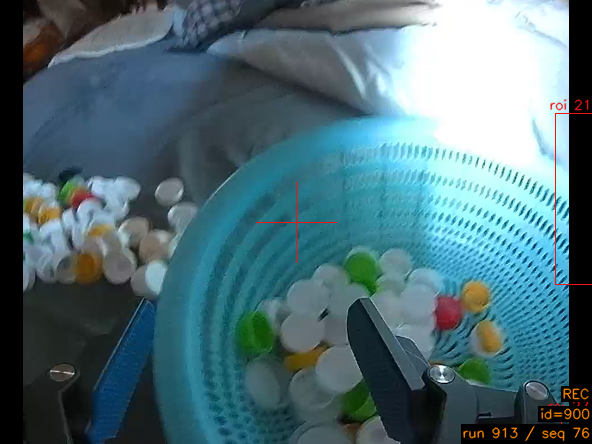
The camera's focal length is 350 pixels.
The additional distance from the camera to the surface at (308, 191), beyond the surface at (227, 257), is 6.4 centimeters.
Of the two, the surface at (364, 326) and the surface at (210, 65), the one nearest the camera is the surface at (364, 326).
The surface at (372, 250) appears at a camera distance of 32.1 centimeters.
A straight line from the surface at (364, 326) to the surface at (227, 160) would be 36.4 centimeters long.
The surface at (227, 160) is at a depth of 43.5 centimeters.
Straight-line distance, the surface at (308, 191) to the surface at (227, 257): 9.6 centimeters.
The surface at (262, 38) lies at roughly 68.8 centimeters from the camera.
